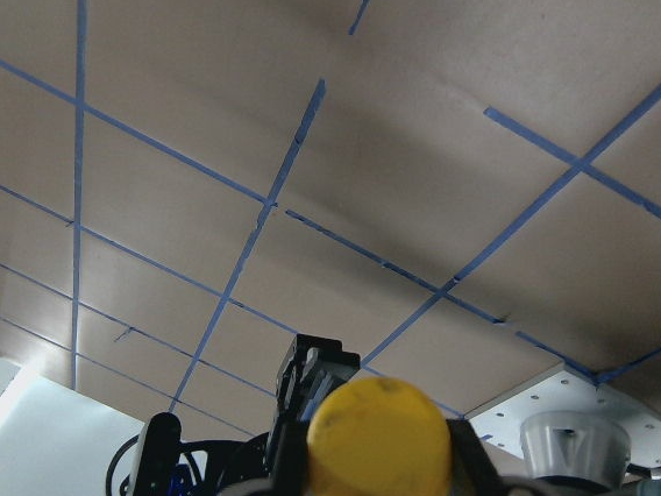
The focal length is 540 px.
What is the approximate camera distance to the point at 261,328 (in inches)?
33.97

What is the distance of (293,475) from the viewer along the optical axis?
0.126 m

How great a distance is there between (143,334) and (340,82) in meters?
0.688

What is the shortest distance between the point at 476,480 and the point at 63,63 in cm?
61.2

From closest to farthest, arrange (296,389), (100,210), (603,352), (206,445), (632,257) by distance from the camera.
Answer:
(296,389), (206,445), (632,257), (603,352), (100,210)

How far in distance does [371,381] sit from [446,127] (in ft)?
1.304

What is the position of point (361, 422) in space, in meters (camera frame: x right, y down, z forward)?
(0.008, 0.045, 0.138)

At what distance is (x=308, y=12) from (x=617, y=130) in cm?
27.8

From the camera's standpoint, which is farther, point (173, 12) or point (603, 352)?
point (603, 352)

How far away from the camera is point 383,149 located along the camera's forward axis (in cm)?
54.0

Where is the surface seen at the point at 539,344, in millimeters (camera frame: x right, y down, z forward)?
(267, 123, 688)

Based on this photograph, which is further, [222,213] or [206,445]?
[222,213]

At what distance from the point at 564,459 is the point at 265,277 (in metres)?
0.479

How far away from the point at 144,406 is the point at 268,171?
0.893 metres

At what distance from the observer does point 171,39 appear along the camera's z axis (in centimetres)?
52.0

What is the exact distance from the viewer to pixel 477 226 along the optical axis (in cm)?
57.6

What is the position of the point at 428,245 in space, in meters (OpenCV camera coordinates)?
(0.112, -0.003, 0.617)

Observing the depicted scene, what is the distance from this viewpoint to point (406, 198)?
1.894 ft

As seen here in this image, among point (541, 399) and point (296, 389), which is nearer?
point (296, 389)

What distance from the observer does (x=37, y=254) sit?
89.5cm

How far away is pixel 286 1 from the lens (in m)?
0.459

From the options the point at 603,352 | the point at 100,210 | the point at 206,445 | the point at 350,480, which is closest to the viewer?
the point at 350,480

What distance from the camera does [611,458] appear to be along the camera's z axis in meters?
0.726
